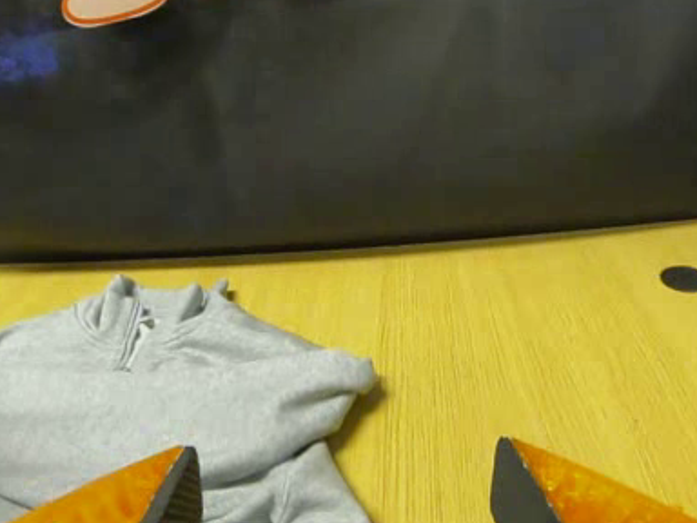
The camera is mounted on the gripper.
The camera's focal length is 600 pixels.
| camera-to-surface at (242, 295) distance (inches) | 24 |
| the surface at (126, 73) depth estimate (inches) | 23 |
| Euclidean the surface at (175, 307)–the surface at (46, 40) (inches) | 15 |
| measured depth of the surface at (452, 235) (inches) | 26 |
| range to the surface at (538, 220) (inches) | 25 |
